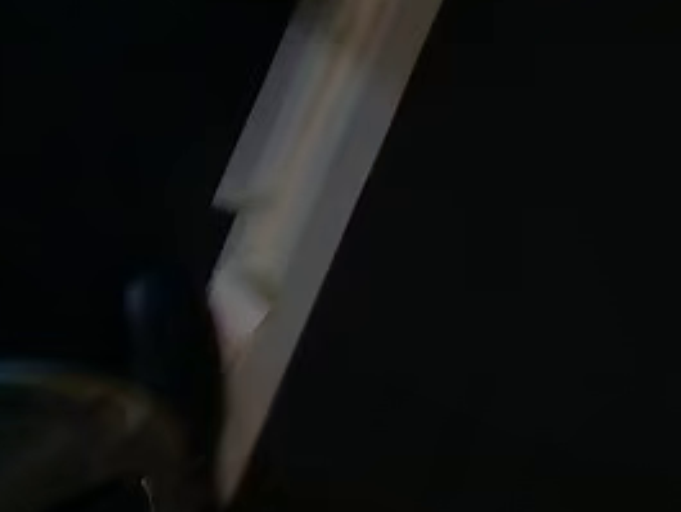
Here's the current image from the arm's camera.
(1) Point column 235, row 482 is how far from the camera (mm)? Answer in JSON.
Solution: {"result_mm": 626}
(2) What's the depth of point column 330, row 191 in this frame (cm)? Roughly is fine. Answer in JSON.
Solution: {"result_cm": 63}
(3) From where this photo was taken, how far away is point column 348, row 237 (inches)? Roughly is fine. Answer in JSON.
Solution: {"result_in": 25}
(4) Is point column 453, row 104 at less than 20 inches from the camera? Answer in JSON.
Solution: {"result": false}
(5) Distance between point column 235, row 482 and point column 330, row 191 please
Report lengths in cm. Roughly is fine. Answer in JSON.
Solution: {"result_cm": 18}
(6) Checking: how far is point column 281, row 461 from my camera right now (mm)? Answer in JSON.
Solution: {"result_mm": 627}
